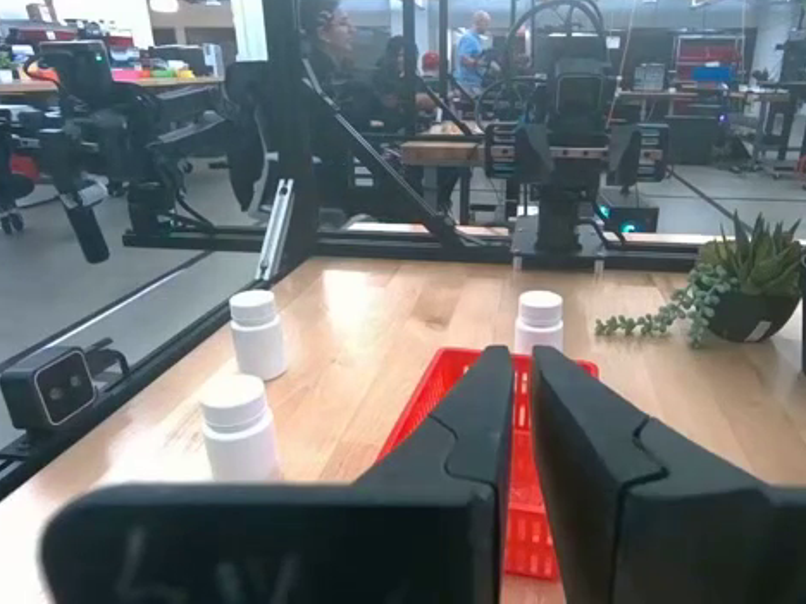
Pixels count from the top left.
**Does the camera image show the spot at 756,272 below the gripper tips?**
no

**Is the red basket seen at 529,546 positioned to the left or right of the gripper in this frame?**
right

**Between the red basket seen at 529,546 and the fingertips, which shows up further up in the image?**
the fingertips

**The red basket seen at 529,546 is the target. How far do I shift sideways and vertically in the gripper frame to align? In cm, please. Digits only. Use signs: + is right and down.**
[2.1, 16.5]

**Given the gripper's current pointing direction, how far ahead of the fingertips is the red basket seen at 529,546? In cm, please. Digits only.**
12.7

